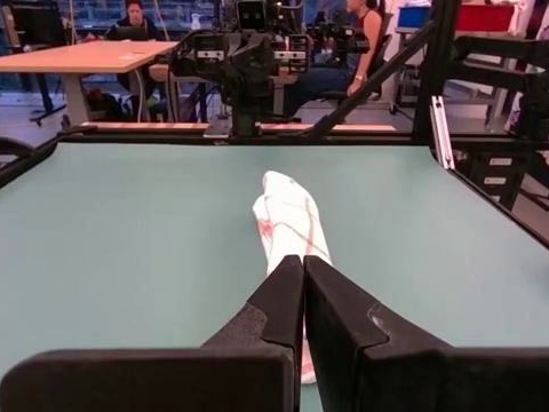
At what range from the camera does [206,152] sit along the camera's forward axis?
0.75m

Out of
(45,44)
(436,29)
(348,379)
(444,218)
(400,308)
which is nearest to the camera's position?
(348,379)

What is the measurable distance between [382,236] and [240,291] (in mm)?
205

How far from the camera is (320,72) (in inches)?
79.46

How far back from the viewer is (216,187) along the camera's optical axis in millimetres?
607

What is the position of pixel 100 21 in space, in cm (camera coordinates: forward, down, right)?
(372.7, -188.3, -178.0)

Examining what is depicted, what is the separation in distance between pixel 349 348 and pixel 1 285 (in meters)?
0.43

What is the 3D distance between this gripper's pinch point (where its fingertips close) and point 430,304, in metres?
0.30

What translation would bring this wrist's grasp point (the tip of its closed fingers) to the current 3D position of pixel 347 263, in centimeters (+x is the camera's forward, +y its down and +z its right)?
(31.1, 4.5, 7.4)

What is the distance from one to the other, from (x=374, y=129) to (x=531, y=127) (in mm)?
319

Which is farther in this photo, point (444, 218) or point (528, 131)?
point (528, 131)

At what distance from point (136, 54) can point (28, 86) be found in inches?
95.07

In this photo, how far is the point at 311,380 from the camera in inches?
10.73

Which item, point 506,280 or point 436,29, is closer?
point 506,280

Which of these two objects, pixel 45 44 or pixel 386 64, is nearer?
pixel 386 64

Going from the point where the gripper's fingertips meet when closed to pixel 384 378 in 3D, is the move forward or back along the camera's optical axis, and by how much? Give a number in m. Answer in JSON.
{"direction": "back", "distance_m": 0.060}

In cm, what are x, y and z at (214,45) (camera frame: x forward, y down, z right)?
(59.5, -25.9, -9.7)

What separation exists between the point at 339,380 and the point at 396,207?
504 millimetres

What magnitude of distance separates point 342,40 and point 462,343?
1.89 metres

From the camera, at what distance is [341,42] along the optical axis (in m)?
1.93

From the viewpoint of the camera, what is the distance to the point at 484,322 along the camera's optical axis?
33.9 centimetres

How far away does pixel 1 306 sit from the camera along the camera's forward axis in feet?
1.14

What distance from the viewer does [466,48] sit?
0.82 m

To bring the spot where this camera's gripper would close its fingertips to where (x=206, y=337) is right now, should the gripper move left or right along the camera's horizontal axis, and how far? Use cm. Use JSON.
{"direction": "left", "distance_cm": 6.8}

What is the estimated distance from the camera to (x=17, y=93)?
154.36 inches

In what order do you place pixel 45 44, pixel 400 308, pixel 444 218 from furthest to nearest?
1. pixel 45 44
2. pixel 444 218
3. pixel 400 308

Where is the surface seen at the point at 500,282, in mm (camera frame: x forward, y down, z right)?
(393, 81, 239)
